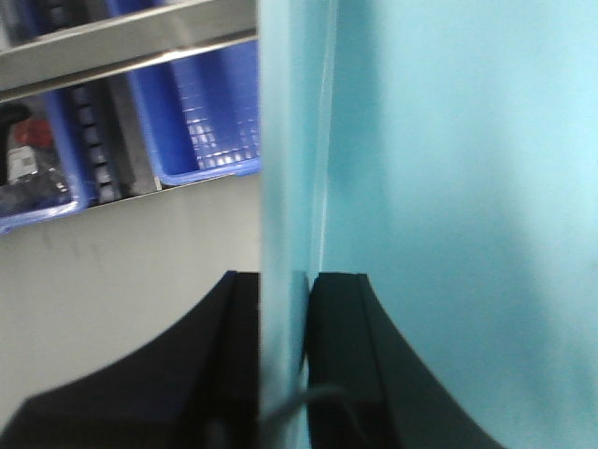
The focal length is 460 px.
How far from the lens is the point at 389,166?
17.8 centimetres

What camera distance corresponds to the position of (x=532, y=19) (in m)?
0.179

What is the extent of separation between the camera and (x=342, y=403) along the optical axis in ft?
0.231

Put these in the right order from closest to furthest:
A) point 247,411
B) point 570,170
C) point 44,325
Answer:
point 247,411
point 570,170
point 44,325

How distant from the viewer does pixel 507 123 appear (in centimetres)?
17.6

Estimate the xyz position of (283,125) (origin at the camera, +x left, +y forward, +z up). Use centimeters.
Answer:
(0.1, 9.8, 1.6)

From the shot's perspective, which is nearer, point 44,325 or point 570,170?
point 570,170

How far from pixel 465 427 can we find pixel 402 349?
2.0cm

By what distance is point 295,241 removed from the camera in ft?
0.353

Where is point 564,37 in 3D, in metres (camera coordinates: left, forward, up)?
(-0.105, 0.177, 0.063)

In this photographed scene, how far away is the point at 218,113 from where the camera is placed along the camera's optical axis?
0.897 meters

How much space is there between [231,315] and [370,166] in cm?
10.2

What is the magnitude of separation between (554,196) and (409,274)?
61mm

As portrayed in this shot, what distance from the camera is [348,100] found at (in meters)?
0.179

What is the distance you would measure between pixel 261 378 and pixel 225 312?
0.017m

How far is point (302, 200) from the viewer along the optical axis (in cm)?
12.6

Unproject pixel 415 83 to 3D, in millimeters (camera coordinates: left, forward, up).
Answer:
(-49, 178, 46)

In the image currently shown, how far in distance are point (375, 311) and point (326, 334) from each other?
0.014 m

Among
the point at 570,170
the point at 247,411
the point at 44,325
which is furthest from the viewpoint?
the point at 44,325

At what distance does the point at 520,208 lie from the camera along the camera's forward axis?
0.176m

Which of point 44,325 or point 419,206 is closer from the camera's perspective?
point 419,206

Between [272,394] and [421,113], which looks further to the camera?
[421,113]
